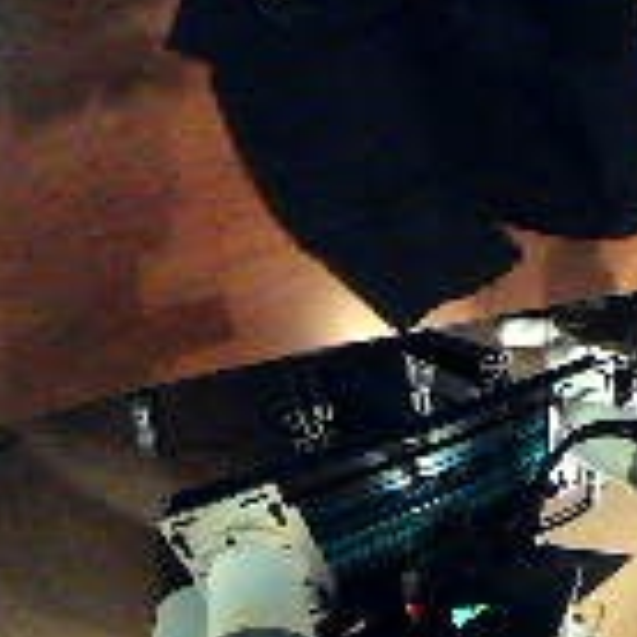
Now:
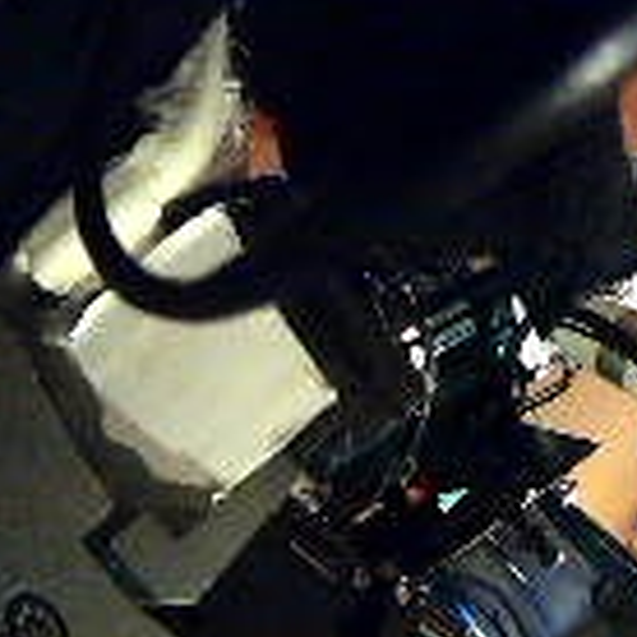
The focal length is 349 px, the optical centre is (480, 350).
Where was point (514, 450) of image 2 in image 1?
[541, 563]
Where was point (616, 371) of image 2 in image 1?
out of view
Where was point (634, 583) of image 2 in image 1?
out of view
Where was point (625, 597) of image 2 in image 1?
out of view
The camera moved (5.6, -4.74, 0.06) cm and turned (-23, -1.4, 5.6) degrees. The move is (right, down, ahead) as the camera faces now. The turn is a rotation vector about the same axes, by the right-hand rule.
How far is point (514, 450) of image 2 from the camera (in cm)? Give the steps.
Same point in image 1: (541, 563)
Lens distortion: too large to triangulate
Estimated depth ≈ 49.1 cm
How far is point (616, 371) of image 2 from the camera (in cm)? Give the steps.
Same point in image 1: out of view, so can't triangulate
Estimated depth ≈ 38.0 cm
